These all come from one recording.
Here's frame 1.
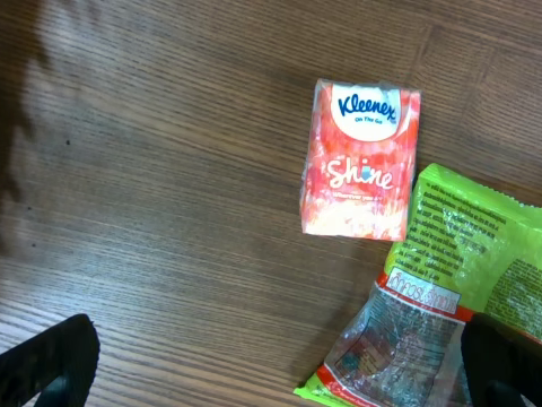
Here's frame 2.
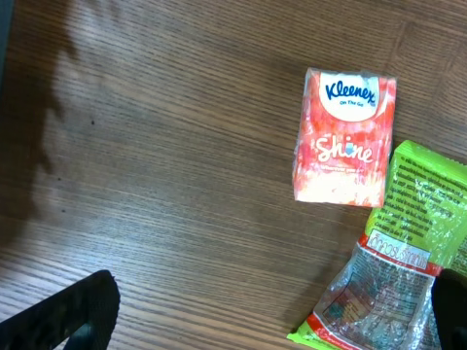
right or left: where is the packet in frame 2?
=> right
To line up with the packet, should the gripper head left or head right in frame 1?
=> right
